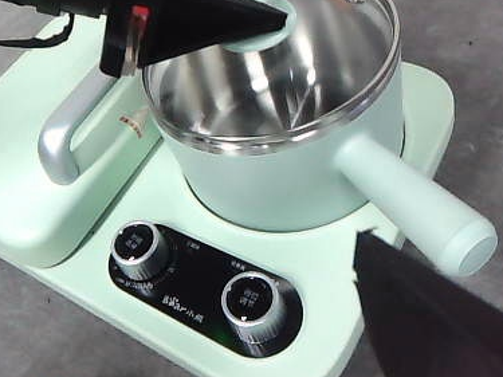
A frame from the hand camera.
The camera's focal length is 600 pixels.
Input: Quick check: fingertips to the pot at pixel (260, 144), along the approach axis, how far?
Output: 186 mm from the fingertips.
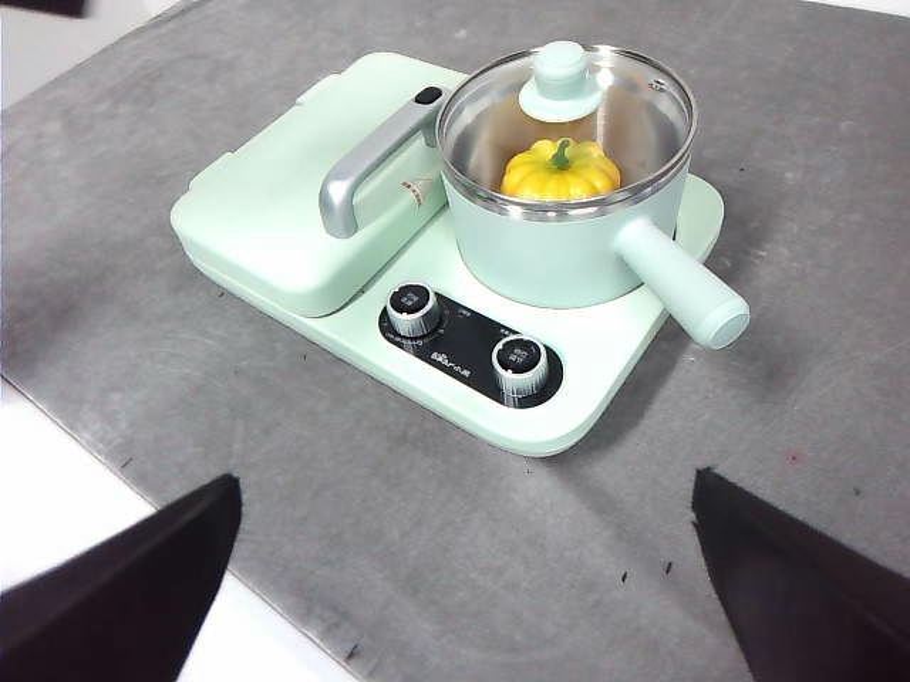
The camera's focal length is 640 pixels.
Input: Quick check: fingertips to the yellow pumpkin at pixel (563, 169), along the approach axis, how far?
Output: 331 mm from the fingertips.
